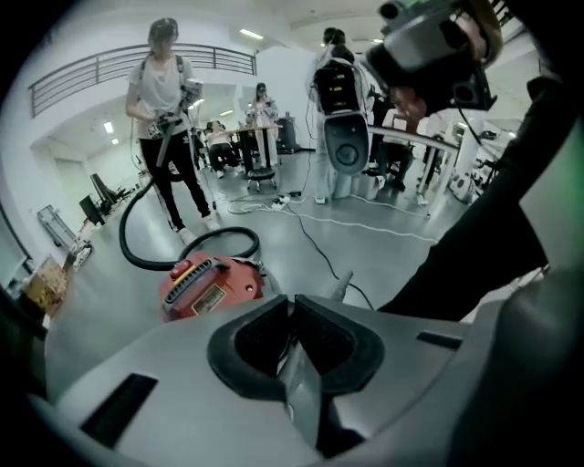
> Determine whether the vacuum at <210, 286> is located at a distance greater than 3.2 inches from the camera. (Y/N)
Y
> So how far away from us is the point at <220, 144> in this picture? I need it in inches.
94.3 inches
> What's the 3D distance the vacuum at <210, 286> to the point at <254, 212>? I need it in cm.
113.2 centimetres
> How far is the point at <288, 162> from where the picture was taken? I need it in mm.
2809 millimetres
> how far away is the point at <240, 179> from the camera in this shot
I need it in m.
2.140 metres
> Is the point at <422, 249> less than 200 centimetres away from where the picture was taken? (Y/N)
Y
